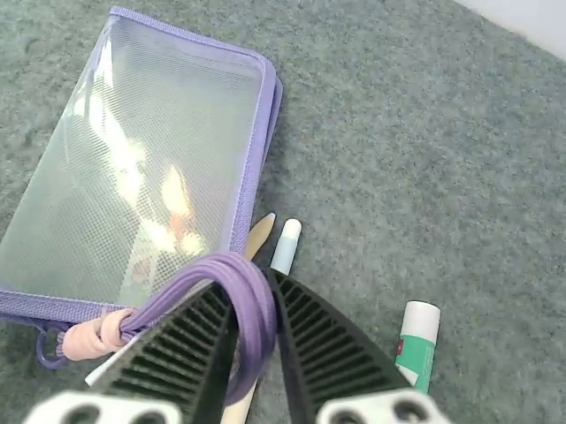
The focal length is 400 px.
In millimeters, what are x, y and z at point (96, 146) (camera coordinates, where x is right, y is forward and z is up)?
(-128, 263, 44)

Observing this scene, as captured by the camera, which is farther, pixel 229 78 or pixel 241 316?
pixel 229 78

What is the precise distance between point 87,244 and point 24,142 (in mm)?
85

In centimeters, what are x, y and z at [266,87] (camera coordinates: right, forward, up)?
(-1.8, 28.9, 9.1)

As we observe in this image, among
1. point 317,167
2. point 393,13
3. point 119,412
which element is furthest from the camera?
point 393,13

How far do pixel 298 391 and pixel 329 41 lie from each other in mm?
309

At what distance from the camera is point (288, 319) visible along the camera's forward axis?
0.358ft

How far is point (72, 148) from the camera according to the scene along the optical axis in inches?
10.25

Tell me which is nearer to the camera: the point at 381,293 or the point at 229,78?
the point at 381,293

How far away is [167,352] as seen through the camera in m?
0.094

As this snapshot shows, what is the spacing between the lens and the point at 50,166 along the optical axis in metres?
0.253

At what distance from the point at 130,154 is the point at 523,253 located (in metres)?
0.276

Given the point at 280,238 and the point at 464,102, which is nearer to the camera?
the point at 280,238

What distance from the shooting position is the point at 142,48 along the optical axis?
303 mm

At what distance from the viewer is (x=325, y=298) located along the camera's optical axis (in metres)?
0.243

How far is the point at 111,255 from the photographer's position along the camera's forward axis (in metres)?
0.235

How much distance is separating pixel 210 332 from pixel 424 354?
15.7cm

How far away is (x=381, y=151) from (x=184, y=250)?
15.8 centimetres

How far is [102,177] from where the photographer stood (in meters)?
0.255

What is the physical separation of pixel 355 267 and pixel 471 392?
0.319 feet

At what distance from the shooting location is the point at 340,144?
0.960ft

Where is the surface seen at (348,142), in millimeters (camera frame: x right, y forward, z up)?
(42, 295, 52)

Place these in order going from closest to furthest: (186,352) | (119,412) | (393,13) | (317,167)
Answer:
(119,412)
(186,352)
(317,167)
(393,13)
